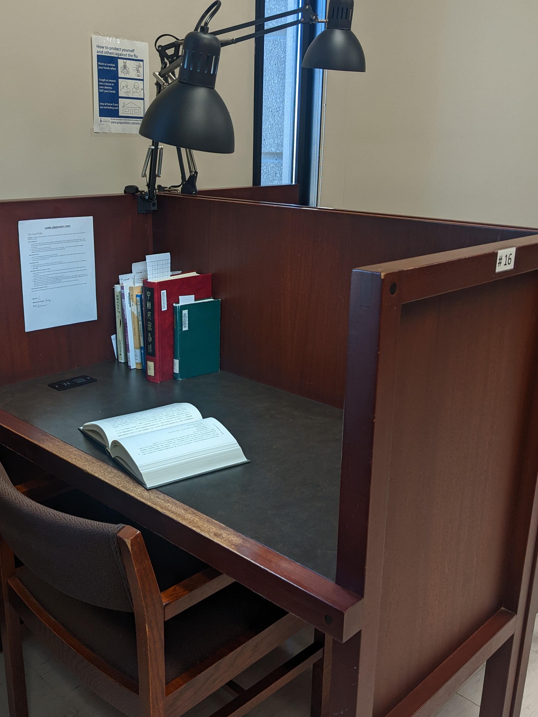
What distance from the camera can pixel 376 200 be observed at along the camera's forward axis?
10.9 feet

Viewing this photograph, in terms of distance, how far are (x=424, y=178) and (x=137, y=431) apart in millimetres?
2275

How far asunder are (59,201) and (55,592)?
92cm

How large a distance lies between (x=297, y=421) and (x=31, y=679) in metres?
0.95

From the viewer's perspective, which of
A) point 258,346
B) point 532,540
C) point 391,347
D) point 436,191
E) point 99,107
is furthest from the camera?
point 436,191

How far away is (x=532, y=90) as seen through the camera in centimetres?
277

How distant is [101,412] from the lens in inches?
58.7

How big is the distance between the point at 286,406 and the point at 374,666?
0.68 metres

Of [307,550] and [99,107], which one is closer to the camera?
[307,550]

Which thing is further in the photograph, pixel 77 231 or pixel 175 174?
pixel 175 174

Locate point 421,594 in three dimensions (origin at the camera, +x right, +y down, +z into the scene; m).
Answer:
(0.24, 0.37, 1.08)

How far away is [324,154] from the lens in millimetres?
3231

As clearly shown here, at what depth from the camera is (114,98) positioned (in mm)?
2220

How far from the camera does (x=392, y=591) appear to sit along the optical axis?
3.29 ft

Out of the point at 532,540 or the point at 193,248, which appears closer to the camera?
the point at 532,540

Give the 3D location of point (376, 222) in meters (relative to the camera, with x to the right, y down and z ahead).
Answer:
(0.21, -0.27, 1.40)

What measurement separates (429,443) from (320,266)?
63 centimetres

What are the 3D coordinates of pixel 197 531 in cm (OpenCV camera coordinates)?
(-11, 26, 104)

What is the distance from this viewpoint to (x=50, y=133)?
6.81ft

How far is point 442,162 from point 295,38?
0.83m

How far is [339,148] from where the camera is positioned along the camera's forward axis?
10.8 ft

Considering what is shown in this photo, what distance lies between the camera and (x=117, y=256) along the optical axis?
5.97 feet

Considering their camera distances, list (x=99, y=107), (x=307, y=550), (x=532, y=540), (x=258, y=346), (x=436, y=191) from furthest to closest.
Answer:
(x=436, y=191) > (x=99, y=107) > (x=258, y=346) > (x=532, y=540) > (x=307, y=550)
